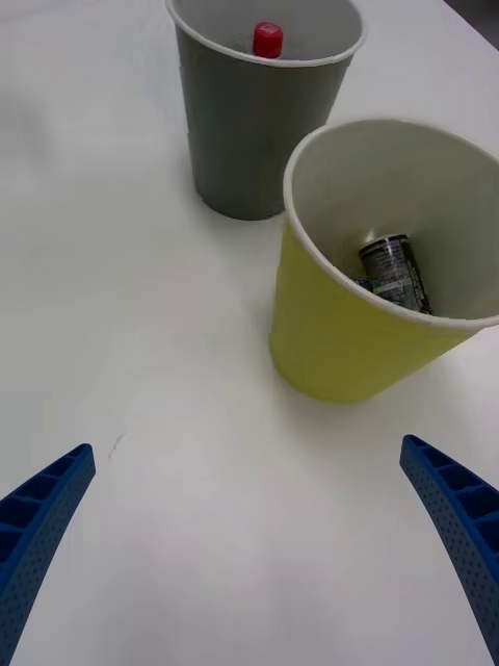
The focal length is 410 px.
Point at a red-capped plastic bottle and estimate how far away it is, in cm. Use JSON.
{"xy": [267, 40], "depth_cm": 42.4}
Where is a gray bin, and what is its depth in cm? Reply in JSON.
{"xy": [251, 126], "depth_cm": 43.9}
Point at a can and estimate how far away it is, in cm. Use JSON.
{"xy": [395, 273], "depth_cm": 40.2}
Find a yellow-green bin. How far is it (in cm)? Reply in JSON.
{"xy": [342, 334], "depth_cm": 30.8}
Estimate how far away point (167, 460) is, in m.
0.40
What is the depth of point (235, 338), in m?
0.48
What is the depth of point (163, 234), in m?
0.54
